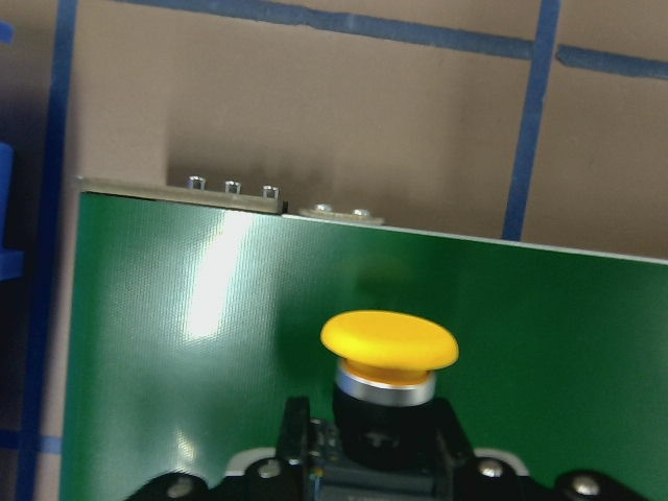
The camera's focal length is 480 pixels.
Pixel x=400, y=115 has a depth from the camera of 9.7 in.
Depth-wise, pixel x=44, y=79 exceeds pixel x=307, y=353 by 2.3 in.
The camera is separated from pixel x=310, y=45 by 9.6 in.
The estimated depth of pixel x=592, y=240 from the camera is 9.9 in.
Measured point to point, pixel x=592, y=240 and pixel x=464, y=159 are 3.1 in apart.
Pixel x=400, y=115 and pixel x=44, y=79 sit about 7.1 in from each other.
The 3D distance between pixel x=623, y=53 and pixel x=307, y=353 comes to 8.6 in.
